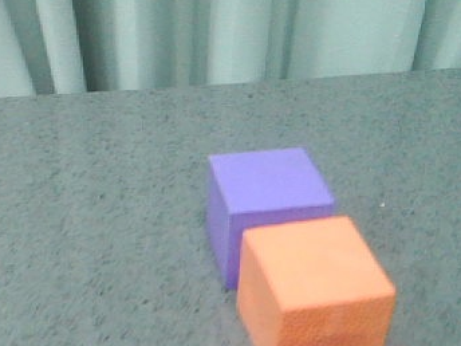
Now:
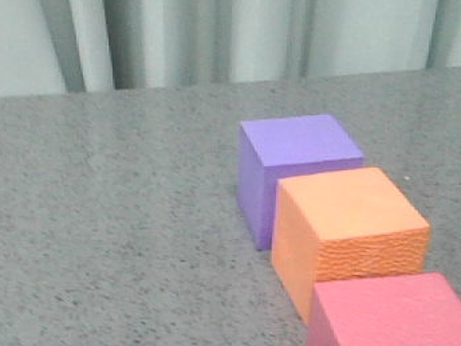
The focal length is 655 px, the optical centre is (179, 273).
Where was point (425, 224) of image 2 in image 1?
[390, 289]
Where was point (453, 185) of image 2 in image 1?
[429, 214]
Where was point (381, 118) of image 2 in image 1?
[360, 131]
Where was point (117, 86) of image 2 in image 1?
[88, 87]
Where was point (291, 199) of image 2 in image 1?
[255, 256]
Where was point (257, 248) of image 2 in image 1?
[224, 288]
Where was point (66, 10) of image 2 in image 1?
[33, 8]
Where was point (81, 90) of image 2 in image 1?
[49, 92]
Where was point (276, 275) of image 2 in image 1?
[242, 320]
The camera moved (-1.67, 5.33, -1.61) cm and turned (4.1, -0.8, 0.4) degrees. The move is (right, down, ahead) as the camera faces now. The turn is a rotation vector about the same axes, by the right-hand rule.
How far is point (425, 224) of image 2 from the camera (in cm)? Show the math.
In image 1: (390, 289)
Lens distortion: small
Corrected for the turn = (390, 289) rotated by (-4.1, 0.8, -0.4) degrees = (401, 335)
Parallax in y = 335 − 224 = 111 px
Pixels from centre = 335 − 273 = 62 px
Depth = (focal length × move down − pixels from centre × move ahead) ÷ parallax = (655 × 5.33 − 62 × (-1.61)) ÷ 111 = (3491.15 − (-99.82)) ÷ 111 = 3590.97 ÷ 111 = 32.4 cm
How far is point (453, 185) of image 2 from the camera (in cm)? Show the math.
In image 1: (429, 214)
Lens distortion: small
Corrected for the turn = (429, 214) rotated by (-4.1, 0.8, -0.4) degrees = (438, 259)
Parallax in y = 259 − 185 = 74 px
Pixels from centre = 259 − 273 = -14 px
Depth = (focal length × move down − pixels from centre × move ahead) ÷ parallax = (655 × 5.33 − (-14) × (-1.61)) ÷ 74 = (3491.15 − 22.54) ÷ 74 = 3468.61 ÷ 74 = 46.9 cm
